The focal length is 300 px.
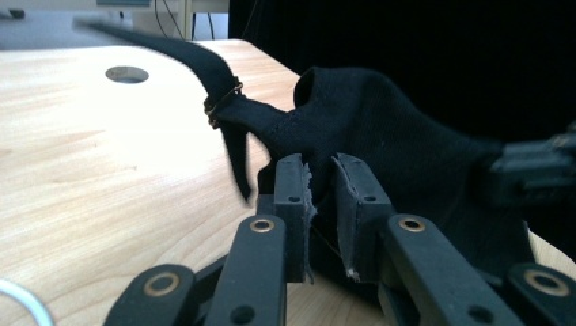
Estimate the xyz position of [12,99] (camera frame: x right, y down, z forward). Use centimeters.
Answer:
(-26.9, -6.2, 28.6)

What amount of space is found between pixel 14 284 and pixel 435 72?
0.890 metres

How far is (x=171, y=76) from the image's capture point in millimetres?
395

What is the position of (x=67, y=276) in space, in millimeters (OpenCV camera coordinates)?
(-137, 70, 181)

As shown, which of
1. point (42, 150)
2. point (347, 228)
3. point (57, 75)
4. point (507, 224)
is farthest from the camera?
point (57, 75)

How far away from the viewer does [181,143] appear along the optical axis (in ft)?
0.983

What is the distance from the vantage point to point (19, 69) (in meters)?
0.324

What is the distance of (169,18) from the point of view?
4.483ft

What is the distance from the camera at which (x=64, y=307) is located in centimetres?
16.9

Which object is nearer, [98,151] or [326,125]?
[326,125]

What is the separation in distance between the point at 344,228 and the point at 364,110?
6.5 cm

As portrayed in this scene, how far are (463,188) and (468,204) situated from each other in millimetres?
12

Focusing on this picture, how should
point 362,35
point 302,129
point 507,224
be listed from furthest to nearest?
point 362,35
point 507,224
point 302,129

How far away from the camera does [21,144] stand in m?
0.249

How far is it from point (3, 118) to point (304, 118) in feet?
0.985

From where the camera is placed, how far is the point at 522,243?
0.506 ft

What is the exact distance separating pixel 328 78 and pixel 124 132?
0.789 feet

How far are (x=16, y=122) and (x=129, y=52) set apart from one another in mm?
197

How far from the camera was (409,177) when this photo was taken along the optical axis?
13.6 centimetres

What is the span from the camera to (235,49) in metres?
0.521

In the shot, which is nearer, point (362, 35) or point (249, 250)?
point (249, 250)

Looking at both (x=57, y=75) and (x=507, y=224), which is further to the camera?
(x=57, y=75)

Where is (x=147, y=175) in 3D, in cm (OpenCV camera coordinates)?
(-12.3, 1.1, 25.7)
